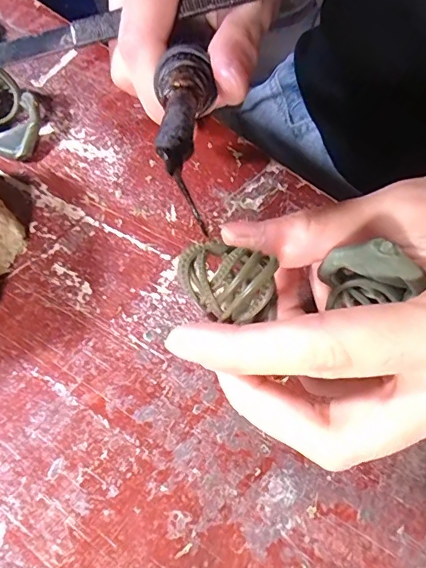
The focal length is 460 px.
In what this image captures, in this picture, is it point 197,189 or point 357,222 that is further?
point 197,189

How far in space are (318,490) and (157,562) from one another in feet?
0.18

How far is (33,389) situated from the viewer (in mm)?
164

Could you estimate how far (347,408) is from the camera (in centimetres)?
12.6

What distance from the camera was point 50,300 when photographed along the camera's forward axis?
7.00 inches

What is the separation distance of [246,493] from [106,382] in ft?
0.20

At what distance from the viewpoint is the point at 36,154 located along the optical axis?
20.5cm

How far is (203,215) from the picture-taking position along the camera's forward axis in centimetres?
19.2

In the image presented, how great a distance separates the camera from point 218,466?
6.04 inches

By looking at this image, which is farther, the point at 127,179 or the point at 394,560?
the point at 127,179

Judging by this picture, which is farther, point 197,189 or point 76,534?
point 197,189

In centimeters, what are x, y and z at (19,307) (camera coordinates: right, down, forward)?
(-7.5, 0.9, 17.6)

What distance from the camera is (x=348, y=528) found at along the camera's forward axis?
0.14 meters

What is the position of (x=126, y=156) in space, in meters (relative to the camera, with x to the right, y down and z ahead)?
(-0.039, -0.057, 0.205)

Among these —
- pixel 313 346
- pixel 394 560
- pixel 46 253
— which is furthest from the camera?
pixel 46 253

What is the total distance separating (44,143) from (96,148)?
0.02 metres

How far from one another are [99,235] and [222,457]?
0.325ft

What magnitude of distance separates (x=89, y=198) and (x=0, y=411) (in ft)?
0.30

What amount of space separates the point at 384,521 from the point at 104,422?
97 millimetres

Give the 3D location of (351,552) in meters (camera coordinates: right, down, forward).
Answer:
(0.043, 0.084, 0.143)

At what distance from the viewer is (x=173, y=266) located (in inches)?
7.20

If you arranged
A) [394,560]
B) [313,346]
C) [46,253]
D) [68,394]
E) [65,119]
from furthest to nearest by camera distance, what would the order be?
[65,119] > [46,253] > [68,394] > [394,560] > [313,346]

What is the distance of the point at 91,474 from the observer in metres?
0.15
